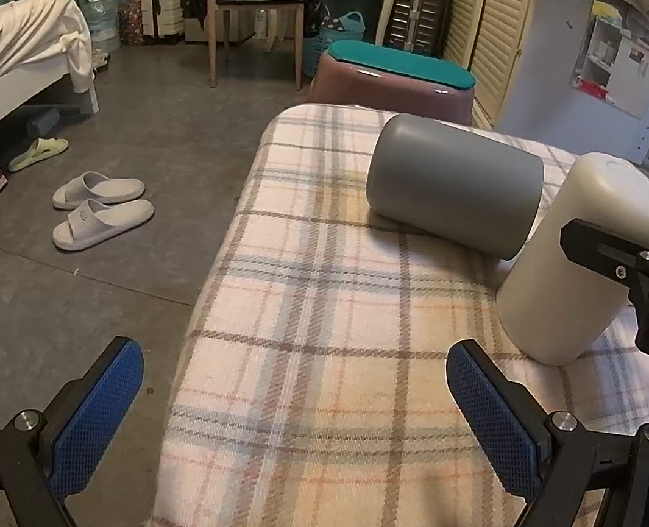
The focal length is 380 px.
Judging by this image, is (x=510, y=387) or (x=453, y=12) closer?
(x=510, y=387)

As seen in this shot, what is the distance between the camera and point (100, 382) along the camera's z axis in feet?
0.25

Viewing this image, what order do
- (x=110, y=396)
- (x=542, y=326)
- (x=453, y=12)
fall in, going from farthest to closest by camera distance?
(x=453, y=12)
(x=542, y=326)
(x=110, y=396)

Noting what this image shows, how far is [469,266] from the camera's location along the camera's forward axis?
0.23m

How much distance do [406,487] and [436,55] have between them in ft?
8.06

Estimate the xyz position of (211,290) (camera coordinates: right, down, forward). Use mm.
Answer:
(-60, 15, 194)

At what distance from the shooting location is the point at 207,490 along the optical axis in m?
0.12

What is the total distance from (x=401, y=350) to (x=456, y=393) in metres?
0.07

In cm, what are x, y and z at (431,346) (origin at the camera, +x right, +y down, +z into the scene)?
(5.5, 4.3, 18.4)

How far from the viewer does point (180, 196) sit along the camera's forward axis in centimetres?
102.4

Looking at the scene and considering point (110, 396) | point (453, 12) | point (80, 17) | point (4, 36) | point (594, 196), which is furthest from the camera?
point (453, 12)

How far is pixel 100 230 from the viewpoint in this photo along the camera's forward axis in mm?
836

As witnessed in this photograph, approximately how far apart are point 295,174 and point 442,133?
0.11 meters

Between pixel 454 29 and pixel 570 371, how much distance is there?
7.569 feet

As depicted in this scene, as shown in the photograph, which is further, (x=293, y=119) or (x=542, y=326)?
(x=293, y=119)

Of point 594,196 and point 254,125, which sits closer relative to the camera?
point 594,196

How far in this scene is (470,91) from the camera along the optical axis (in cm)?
64.4

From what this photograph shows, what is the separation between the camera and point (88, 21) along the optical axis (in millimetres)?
1775

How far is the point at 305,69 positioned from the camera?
5.642 ft

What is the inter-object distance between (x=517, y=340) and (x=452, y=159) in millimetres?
108

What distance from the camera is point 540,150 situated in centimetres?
36.5

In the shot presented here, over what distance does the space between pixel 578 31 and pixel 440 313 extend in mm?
1235

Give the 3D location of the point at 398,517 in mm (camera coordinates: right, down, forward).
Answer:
(32, 103, 124)
